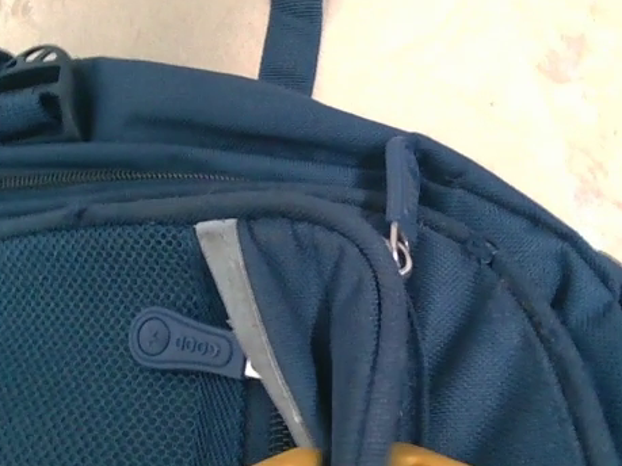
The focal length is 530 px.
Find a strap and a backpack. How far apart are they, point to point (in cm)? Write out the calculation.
Strap: at (289, 61), depth ≈ 21.8 cm
Backpack: at (190, 272), depth ≈ 12.9 cm
Offset across the image ≈ 8.9 cm
Depth offset = 21.8 - 12.9 = 8.9 cm
Total distance = √(offset across the image² + depth offset²) = √(8.9² + 8.9²) = 12.6 cm
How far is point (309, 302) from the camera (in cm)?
11.8
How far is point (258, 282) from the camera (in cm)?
11.9
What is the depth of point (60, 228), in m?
0.135
